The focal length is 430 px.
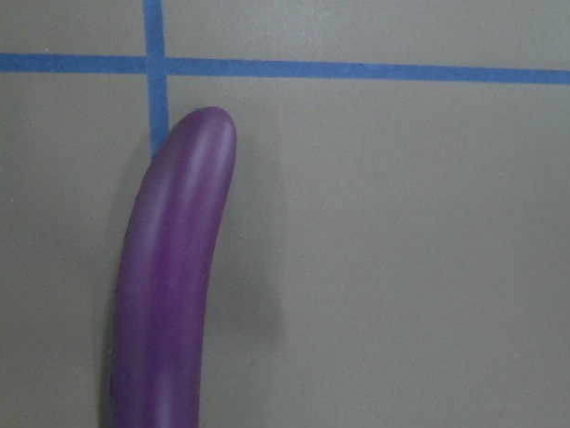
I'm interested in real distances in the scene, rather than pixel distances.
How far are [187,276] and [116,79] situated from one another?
4.53 inches

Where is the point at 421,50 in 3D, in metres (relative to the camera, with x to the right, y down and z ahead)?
(0.087, -0.103, 0.274)

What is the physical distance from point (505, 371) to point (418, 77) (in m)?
0.19

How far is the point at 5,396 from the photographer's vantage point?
0.20 meters

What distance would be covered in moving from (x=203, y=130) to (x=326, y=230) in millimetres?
88

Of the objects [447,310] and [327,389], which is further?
[447,310]

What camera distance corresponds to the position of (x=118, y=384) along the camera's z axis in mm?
189

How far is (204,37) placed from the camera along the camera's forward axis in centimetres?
24.4

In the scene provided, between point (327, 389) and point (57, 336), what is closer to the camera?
point (57, 336)

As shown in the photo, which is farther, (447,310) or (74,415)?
(447,310)

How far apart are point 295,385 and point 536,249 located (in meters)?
0.17

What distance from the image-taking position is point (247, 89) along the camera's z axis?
245 mm

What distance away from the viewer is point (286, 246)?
238mm

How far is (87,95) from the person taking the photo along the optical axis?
22.6cm

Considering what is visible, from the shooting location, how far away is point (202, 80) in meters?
0.24

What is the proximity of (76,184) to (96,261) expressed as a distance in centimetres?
4.0

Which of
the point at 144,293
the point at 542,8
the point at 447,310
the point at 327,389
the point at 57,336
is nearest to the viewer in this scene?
the point at 144,293

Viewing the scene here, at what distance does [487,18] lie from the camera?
0.29 metres

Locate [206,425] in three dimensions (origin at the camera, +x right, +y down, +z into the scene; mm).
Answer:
(-40, 107, 218)

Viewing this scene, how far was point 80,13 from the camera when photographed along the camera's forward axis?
0.23 m

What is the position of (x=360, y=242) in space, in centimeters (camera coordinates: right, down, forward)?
(4.3, 1.6, 24.8)

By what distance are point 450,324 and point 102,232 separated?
20.1 centimetres

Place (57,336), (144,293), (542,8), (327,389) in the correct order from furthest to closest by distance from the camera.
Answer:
(542,8) → (327,389) → (57,336) → (144,293)
